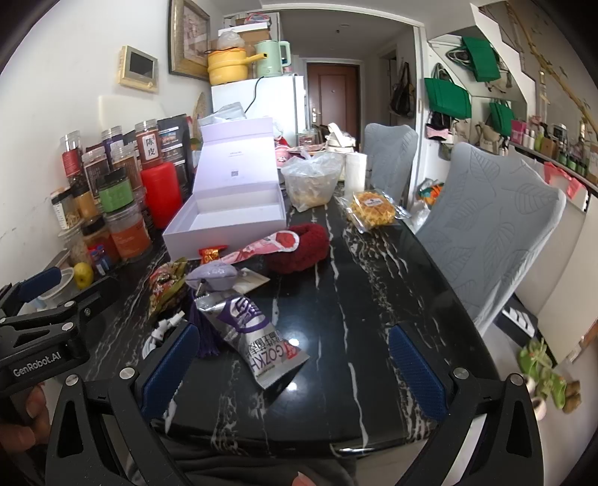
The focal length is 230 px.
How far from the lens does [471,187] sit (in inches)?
19.38

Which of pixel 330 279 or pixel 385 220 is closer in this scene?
pixel 330 279

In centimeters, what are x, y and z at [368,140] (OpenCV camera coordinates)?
(35.4, -54.9, 95.9)

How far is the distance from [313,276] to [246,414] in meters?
0.216

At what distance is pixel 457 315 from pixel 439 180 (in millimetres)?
2173

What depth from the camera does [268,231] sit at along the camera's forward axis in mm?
379

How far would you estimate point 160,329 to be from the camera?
240 mm

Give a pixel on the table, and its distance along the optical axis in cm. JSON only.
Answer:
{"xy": [374, 292], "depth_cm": 30.5}

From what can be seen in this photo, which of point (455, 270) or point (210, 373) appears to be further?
point (455, 270)

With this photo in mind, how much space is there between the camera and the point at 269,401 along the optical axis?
188 mm

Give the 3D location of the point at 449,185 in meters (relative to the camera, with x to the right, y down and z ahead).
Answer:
(0.485, -0.219, 0.576)

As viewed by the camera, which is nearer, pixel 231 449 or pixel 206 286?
pixel 231 449

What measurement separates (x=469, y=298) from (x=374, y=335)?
0.379 m

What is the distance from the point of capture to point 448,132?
4.789 feet

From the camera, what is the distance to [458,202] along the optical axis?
0.540m

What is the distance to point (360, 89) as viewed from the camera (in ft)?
9.891

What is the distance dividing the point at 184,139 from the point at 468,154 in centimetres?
83.5

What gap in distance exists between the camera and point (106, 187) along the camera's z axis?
1.013 feet
